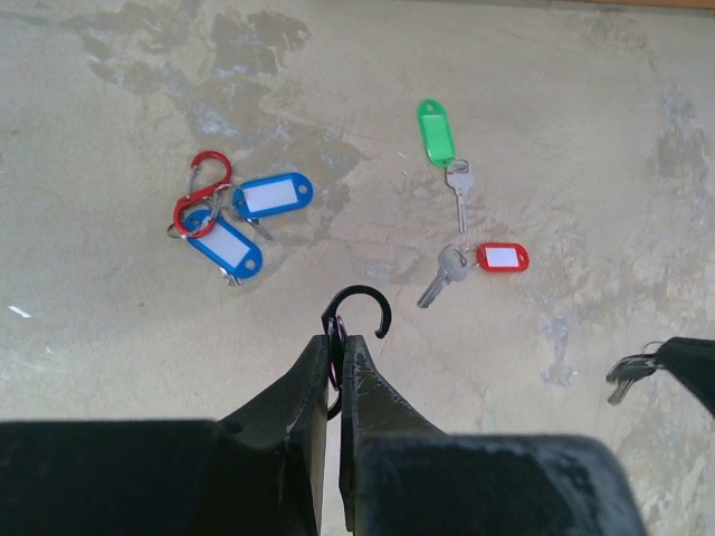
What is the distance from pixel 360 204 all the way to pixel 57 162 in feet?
0.548

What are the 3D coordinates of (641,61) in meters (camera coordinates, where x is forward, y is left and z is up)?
(0.399, -0.259, 0.195)

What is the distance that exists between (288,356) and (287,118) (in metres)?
0.145

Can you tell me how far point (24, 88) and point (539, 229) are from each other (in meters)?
0.338

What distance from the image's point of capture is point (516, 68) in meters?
0.340

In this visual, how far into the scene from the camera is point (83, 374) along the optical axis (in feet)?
0.719

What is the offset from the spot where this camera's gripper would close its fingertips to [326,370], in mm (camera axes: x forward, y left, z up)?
(-40, 1, 0)

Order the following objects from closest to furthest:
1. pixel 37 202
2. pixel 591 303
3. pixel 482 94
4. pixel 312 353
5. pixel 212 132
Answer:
pixel 312 353, pixel 37 202, pixel 212 132, pixel 482 94, pixel 591 303

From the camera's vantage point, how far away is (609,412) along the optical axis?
0.361 meters

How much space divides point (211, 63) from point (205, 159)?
58 mm

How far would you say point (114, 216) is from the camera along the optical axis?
8.97 inches

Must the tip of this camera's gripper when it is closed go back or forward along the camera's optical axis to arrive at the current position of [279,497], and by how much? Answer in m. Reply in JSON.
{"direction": "back", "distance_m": 0.097}

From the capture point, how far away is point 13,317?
0.209m

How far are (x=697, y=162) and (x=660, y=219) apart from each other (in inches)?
3.35

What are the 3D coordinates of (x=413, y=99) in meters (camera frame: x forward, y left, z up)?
(0.302, -0.035, 0.120)

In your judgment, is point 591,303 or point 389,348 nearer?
point 389,348

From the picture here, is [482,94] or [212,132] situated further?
[482,94]

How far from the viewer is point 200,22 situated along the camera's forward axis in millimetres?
249

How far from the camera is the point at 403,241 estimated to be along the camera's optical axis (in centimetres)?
29.4

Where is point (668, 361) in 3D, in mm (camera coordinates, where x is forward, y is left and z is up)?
(228, -162, -48)

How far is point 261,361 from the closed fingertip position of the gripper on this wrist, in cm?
12.1

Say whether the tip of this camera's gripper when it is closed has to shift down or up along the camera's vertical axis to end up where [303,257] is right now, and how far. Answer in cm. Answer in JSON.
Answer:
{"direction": "up", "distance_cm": 3.4}

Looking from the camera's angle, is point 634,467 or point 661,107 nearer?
point 634,467

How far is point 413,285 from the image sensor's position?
0.968 feet

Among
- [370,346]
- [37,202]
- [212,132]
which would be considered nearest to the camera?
[37,202]

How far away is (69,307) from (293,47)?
0.197 m

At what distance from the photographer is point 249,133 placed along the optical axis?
0.258 m
